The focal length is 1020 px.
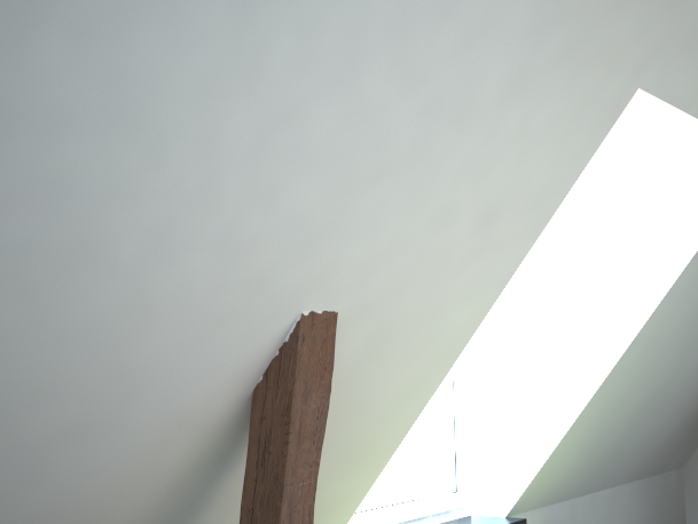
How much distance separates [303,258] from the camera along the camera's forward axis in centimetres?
264

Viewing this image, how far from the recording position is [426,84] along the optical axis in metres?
2.52

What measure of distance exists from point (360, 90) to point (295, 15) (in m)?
0.32

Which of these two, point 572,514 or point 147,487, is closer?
point 147,487

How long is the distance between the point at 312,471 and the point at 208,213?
919 millimetres

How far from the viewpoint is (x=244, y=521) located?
9.40 feet

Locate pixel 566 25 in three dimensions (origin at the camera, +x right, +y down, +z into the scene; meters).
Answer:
(0.60, -0.65, 2.75)

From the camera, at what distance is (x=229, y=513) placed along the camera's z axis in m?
3.23

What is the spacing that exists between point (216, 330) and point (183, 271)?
27 centimetres

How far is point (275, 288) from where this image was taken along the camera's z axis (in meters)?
2.65

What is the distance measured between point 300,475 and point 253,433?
173 mm

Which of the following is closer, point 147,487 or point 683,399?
point 147,487

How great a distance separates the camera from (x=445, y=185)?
112 inches

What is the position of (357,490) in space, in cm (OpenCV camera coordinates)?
(3, 82, 372)

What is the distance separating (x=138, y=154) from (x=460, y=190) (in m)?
1.12

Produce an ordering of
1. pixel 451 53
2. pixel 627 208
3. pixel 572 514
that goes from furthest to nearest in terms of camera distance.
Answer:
pixel 572 514, pixel 627 208, pixel 451 53

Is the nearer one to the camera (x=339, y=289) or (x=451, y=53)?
(x=451, y=53)

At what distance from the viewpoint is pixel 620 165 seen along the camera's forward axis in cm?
453

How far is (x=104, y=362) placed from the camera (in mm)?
2411

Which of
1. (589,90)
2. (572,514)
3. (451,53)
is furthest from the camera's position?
(572,514)

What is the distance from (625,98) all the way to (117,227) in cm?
178

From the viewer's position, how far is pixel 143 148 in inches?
81.7

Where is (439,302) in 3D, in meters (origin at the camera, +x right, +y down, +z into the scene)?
(0.29, 0.13, 3.25)
